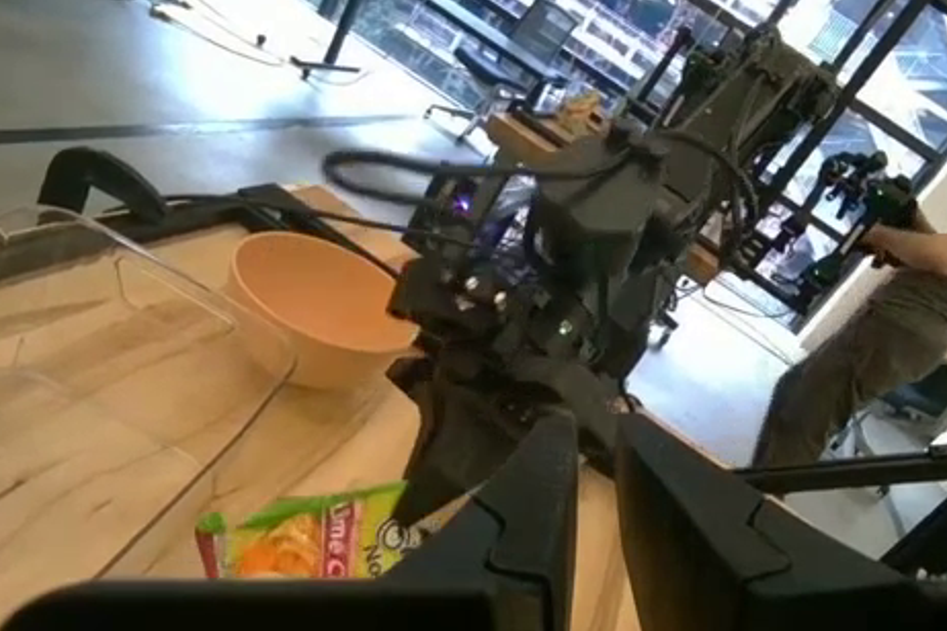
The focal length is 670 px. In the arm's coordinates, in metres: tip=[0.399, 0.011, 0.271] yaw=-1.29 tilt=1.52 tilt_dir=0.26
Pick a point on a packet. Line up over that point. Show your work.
Packet: pixel (304, 539)
Going straight down, the gripper lands: below the picture
Error right in the picture ≈ -0.027 m
Error up in the picture ≈ 0.195 m
Picture right, in the arm's axes = (cos(yaw), sin(yaw)) = (cos(-1.29), sin(-1.29)) = (0.277, -0.961)
Picture up, in the arm's axes = (-sin(yaw), cos(yaw)) = (0.961, 0.277)
Move = error right · picture right + error up · picture up = -0.027 · (0.277, -0.961) + 0.195 · (0.961, 0.277) = (0.180, 0.080) m
Goal = tip + move = (0.399, 0.011) + (0.180, 0.080) = (0.579, 0.091) m
Distance to move = √(0.180² + 0.080²) = 0.197 m
Lined up to begin with (within 0.02 m)? 0.197 ≥ 0.02, so no
